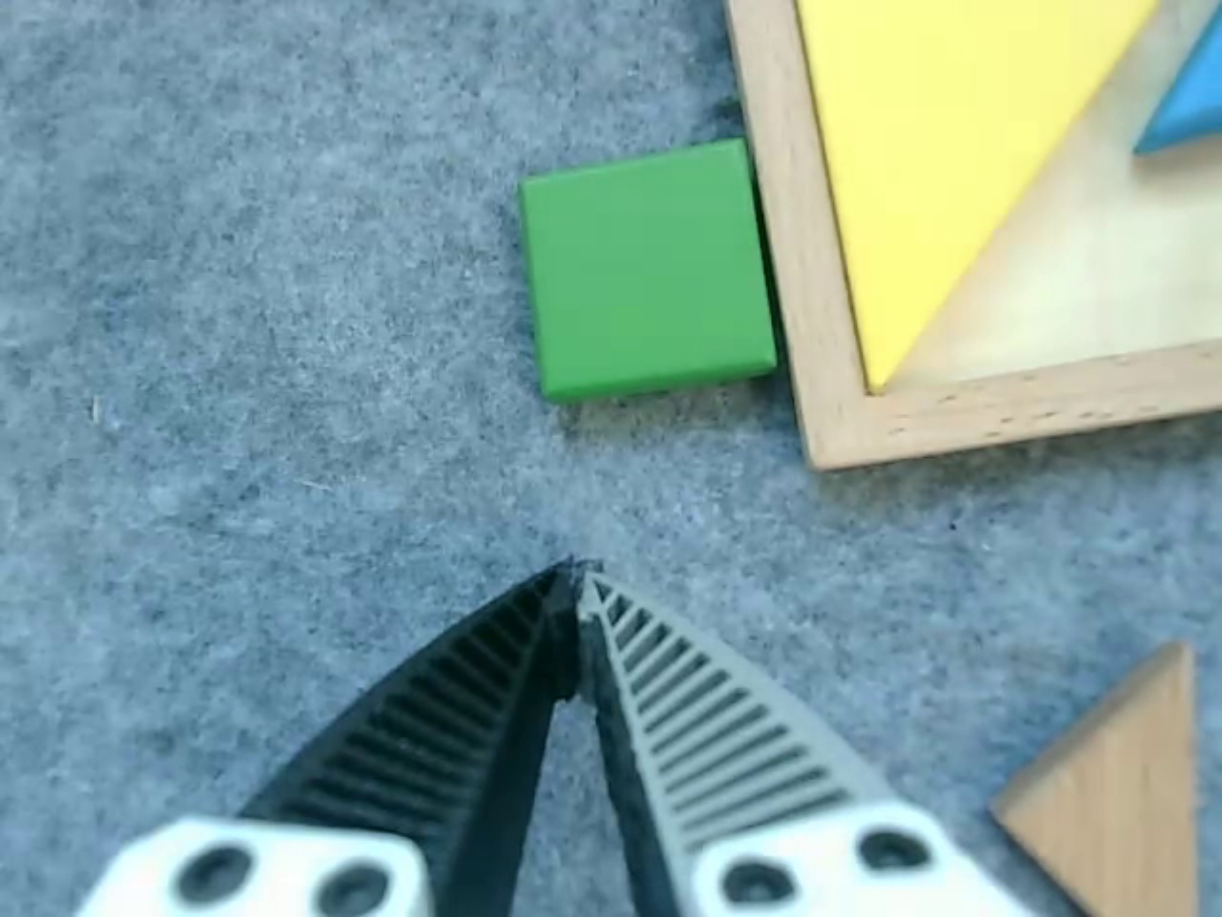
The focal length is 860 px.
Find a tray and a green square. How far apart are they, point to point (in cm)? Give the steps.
Tray: pixel (823, 390), depth ≈ 12.0 cm
Green square: pixel (652, 268), depth ≈ 12.3 cm
Offset across the image ≈ 3.0 cm
Depth offset = 12.3 - 12.0 = 0.3 cm
Total distance = √(offset across the image² + depth offset²) = √(3.0² + 0.3²) = 3.0 cm
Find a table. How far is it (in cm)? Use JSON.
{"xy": [230, 383], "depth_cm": 14.0}
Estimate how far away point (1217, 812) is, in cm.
11.7
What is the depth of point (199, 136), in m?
0.144
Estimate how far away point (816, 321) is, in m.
0.121
